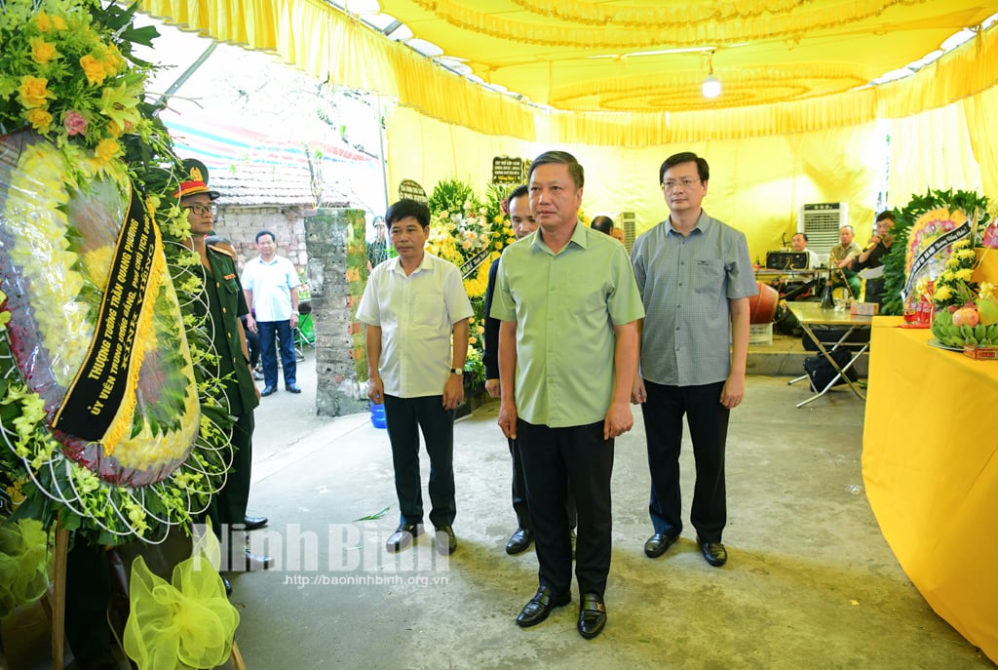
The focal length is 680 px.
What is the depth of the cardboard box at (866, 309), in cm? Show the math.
Endpoints: (850, 308), (878, 310)
Real size ≈ 21.0 cm
Size in pixels = sqrt((878 - 850)^2 + (310 - 308)^2) = 28 px
Depth = focal length * real size / size in pixels = 680 * 21.0 / 28 = 510.0 cm
